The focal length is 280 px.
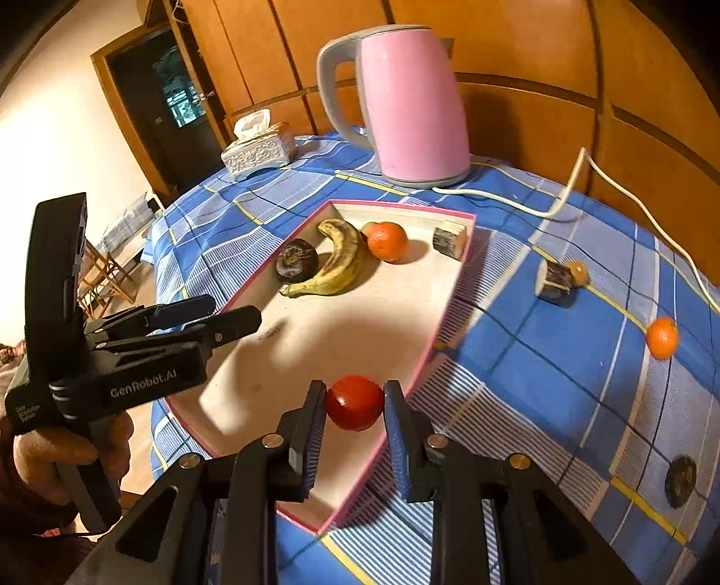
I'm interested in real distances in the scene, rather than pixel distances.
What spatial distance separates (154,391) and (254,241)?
1.053ft

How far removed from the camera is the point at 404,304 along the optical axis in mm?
235

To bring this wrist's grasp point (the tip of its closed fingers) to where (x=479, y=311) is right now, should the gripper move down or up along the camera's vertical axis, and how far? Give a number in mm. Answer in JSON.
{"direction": "up", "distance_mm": 39}

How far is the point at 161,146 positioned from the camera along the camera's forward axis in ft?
8.826

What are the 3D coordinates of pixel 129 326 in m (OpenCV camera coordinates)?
(-0.162, 0.009, 0.150)

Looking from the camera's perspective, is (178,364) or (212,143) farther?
(212,143)

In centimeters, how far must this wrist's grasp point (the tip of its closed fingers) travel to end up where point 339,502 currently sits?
8.5

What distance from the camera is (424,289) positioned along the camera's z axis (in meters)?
0.241

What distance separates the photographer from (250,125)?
1.770 ft

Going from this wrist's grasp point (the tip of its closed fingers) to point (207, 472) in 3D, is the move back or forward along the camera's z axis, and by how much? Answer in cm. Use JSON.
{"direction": "back", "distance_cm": 6.5}

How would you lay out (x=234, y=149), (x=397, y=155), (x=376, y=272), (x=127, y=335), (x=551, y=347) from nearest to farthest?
1. (x=127, y=335)
2. (x=551, y=347)
3. (x=376, y=272)
4. (x=397, y=155)
5. (x=234, y=149)

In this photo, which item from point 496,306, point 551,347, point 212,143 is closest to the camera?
point 551,347

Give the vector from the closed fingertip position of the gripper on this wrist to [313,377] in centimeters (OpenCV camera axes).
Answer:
(-3.3, 1.3, 8.2)

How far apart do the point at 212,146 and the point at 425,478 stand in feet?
14.853

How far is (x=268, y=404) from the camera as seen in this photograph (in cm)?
20.3

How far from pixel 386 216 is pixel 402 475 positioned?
11.19 inches

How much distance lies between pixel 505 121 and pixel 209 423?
1.892ft

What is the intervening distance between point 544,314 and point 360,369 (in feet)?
0.545

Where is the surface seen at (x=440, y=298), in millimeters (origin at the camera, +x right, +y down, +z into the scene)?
(74, -14, 230)

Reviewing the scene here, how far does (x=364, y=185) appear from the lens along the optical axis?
1.293 feet

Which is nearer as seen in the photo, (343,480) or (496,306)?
(343,480)

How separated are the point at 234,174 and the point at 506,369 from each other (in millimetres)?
717

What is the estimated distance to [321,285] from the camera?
249 millimetres

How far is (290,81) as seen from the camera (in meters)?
0.599

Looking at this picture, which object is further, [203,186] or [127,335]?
[203,186]

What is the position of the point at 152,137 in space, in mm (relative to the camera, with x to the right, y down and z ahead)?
(-2851, -2498, 2505)

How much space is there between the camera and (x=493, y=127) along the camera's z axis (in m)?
0.354
